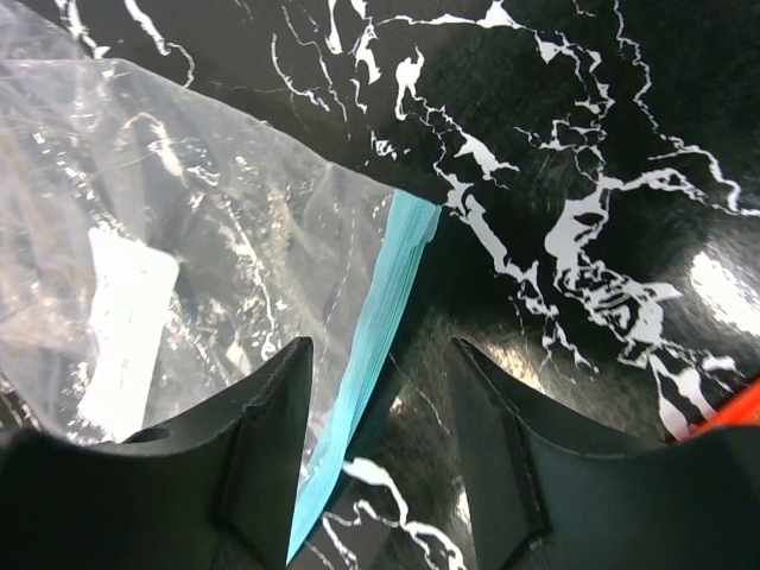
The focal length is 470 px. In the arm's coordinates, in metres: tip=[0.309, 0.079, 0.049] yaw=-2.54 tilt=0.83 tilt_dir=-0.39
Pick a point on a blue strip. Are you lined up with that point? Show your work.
Blue strip: pixel (412, 216)
Going straight down, the gripper lands at: (430, 322)
Gap right in the image ~ -0.004 m
Gap up in the image ~ 0.040 m
Image right, in the arm's axes = (cos(yaw), sin(yaw)) = (cos(-2.54), sin(-2.54)) = (-0.824, -0.566)
Image up, in the arm's axes = (-sin(yaw), cos(yaw)) = (0.566, -0.824)
Move = gap right * image right + gap up * image up = -0.004 * (-0.824, -0.566) + 0.040 * (0.566, -0.824) = (0.026, -0.031) m
Target = tip + move = (0.309, 0.079) + (0.026, -0.031) = (0.335, 0.048) m
Distance to move = sqrt(0.026**2 + (-0.031)**2) = 0.040 m
Lined up (within 0.02 m)? 0.040 >= 0.02, so no
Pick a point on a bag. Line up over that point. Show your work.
Bag: pixel (178, 238)
Going straight down, the gripper lands at: (430, 322)
Gap right in the image ~ -0.144 m
Gap up in the image ~ 0.027 m
Image right, in the arm's axes = (cos(yaw), sin(yaw)) = (cos(-2.54), sin(-2.54)) = (-0.824, -0.566)
Image up, in the arm's axes = (-sin(yaw), cos(yaw)) = (0.566, -0.824)
Move = gap right * image right + gap up * image up = -0.144 * (-0.824, -0.566) + 0.027 * (0.566, -0.824) = (0.134, 0.059) m
Target = tip + move = (0.309, 0.079) + (0.134, 0.059) = (0.443, 0.138) m
Distance to move = sqrt(0.134**2 + 0.059**2) = 0.146 m
Lined up to begin with (within 0.02 m)? 0.146 >= 0.02, so no
